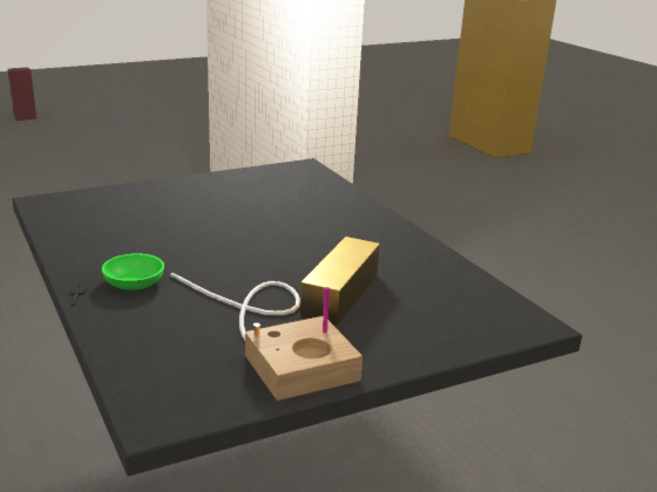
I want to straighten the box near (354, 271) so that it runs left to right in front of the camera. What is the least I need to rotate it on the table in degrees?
Approximately 68°
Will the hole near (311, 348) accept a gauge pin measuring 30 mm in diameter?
Yep
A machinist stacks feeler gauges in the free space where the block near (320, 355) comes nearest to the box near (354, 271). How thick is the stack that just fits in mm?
Approximately 41 mm
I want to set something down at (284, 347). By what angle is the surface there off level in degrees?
Approximately 0°
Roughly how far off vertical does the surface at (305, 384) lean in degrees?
Approximately 0°
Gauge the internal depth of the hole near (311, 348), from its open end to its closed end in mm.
Approximately 14 mm
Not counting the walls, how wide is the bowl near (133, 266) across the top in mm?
Approximately 88 mm
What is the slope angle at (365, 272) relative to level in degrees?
Approximately 89°
